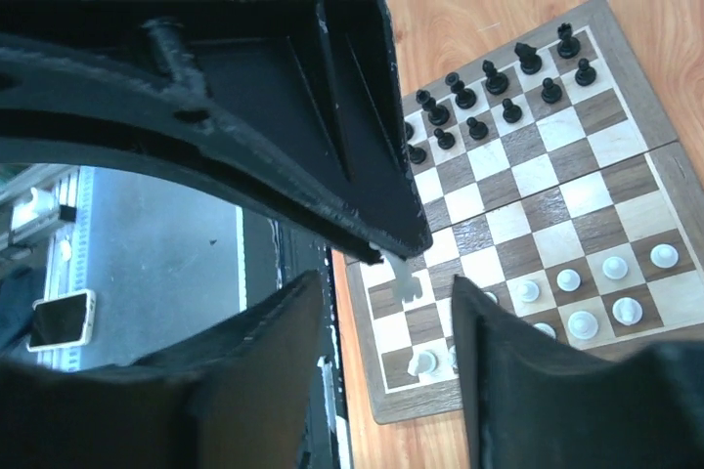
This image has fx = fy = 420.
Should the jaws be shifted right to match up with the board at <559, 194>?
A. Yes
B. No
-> A
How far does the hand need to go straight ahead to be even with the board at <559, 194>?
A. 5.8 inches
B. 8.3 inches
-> A
